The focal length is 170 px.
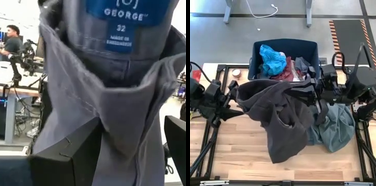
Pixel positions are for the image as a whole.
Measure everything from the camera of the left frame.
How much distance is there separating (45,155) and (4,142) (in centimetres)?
268.4

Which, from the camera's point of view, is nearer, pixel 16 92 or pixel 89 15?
pixel 89 15

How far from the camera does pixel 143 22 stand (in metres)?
0.087

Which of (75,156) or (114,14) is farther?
(114,14)

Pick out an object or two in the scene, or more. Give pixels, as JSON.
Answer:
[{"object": "waistband", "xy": [118, 77]}]

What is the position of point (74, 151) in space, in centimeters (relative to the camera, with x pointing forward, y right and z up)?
(6.5, -0.7, -2.2)

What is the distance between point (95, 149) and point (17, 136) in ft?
9.155

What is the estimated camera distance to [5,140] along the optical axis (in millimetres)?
2409

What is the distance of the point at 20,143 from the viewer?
95.06 inches

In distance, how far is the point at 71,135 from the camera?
7.9cm

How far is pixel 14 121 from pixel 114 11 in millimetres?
2548

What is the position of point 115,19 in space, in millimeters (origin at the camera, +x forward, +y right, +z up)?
(88, 12, 39)

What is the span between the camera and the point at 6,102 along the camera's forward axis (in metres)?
2.319

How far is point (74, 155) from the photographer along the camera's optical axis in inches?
2.46

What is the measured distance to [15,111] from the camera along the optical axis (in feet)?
7.727

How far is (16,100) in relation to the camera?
2.280 metres

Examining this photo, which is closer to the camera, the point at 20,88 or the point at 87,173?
the point at 87,173
